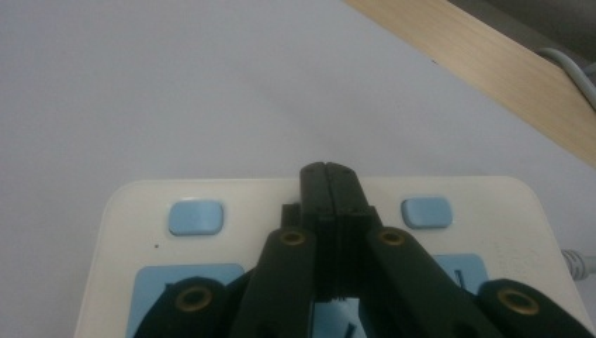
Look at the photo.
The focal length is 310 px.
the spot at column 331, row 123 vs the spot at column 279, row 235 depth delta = 3.8 inches
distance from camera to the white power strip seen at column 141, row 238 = 4.0 inches
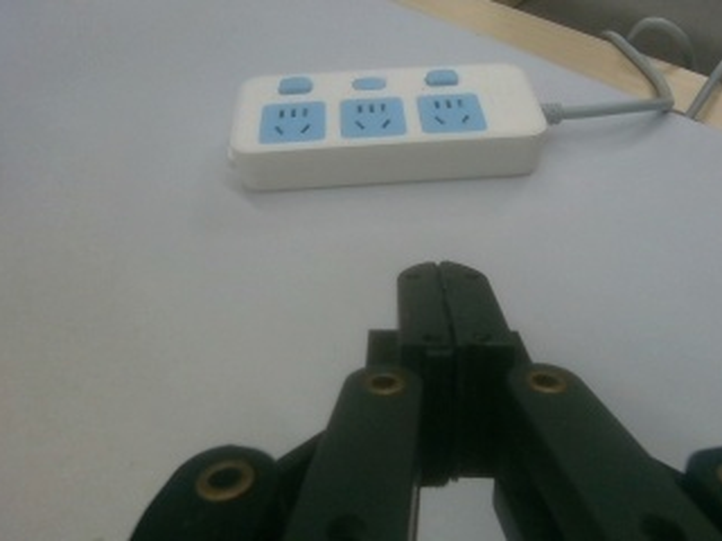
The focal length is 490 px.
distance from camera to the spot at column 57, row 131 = 12.5 inches
